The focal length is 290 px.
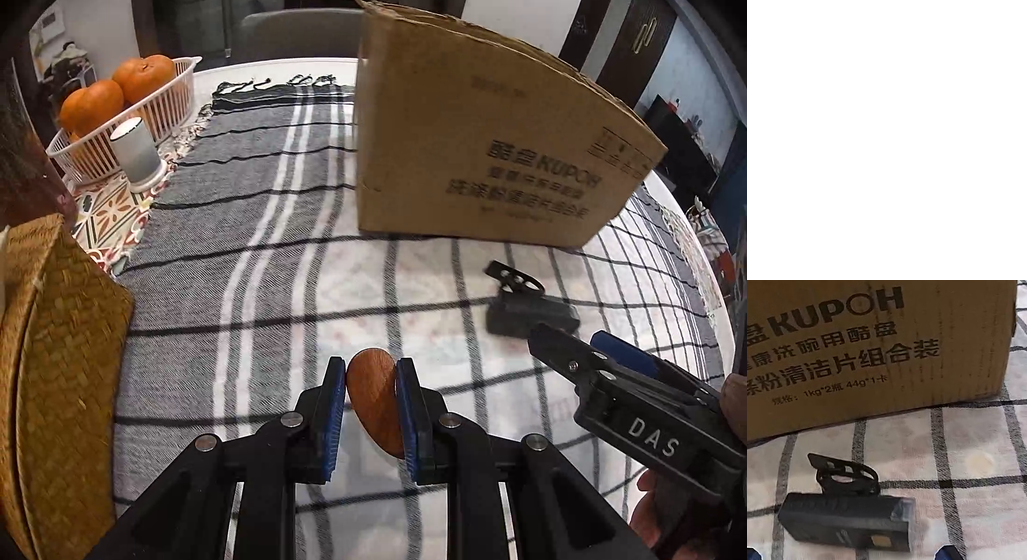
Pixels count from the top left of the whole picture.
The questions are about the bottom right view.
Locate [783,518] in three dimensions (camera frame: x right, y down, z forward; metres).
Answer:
(-0.053, 0.050, 0.137)

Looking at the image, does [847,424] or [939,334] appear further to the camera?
[847,424]

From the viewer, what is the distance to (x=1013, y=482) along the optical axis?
0.522 ft

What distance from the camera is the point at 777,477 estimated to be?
0.603 ft

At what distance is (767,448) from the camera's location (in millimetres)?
200

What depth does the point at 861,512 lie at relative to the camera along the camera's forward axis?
133mm

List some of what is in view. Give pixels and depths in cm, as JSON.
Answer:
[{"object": "cardboard box", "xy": [824, 337], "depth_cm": 14.1}]

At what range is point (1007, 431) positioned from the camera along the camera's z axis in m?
0.181

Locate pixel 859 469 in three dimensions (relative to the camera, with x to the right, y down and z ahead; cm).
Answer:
(-1.5, 2.8, 16.6)

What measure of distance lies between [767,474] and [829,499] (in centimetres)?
6.9

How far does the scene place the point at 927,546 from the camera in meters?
0.144

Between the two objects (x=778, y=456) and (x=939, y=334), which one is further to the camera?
(x=778, y=456)

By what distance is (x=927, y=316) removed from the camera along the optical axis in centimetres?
13.8

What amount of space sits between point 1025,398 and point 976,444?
0.057 m

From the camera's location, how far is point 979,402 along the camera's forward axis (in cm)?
19.8

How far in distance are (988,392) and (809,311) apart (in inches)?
4.84

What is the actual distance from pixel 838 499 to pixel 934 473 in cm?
6.0

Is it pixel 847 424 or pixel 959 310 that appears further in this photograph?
pixel 847 424
